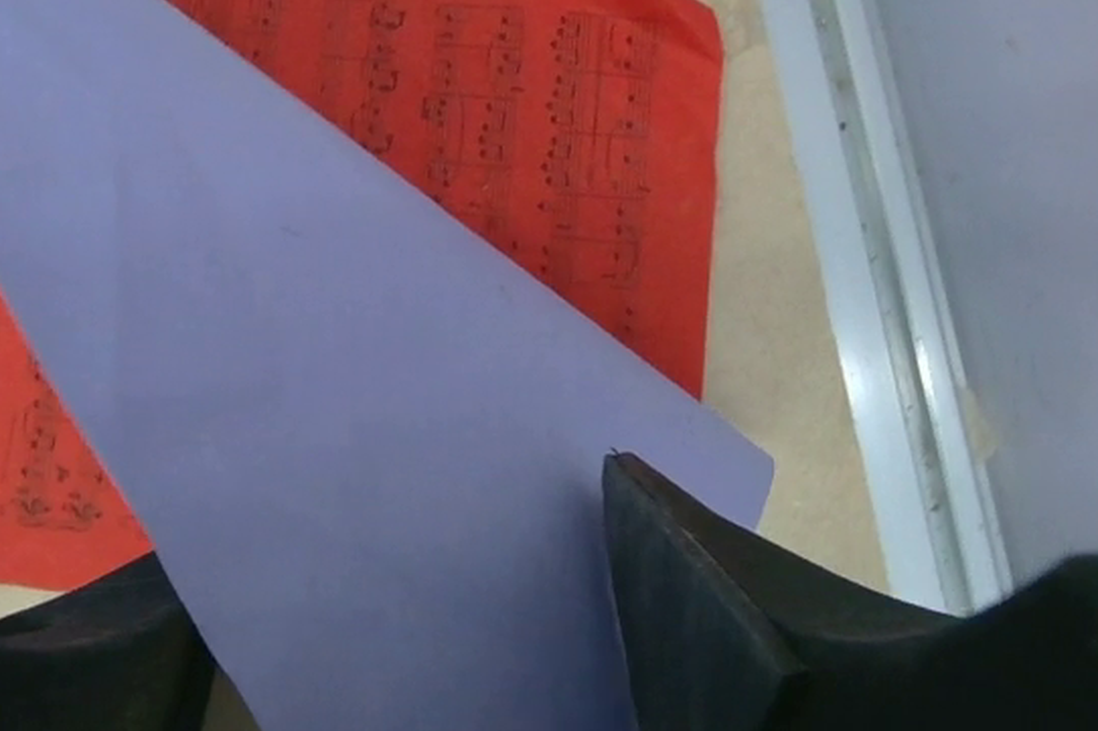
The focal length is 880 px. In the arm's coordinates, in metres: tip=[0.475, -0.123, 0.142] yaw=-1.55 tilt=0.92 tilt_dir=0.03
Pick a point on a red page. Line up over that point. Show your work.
Red page: at (525, 84)
Where the gripper would land: (465, 478)
Gap right in the image: about 0.016 m
Gap up in the image: about 0.118 m
Image right, in the arm's axes = (cos(yaw), sin(yaw)) = (cos(-1.55), sin(-1.55)) = (0.021, -1.000)
Image up, in the arm's axes = (-sin(yaw), cos(yaw)) = (1.000, 0.021)
Move = gap right * image right + gap up * image up = 0.016 * (0.021, -1.000) + 0.118 * (1.000, 0.021) = (0.118, -0.014) m
Goal = tip + move = (0.475, -0.123) + (0.118, -0.014) = (0.593, -0.137) m
Distance to move = sqrt(0.118^2 + (-0.014)^2) = 0.119 m
Lined up before moving (within 0.02 m)? 0.119 >= 0.02, so no
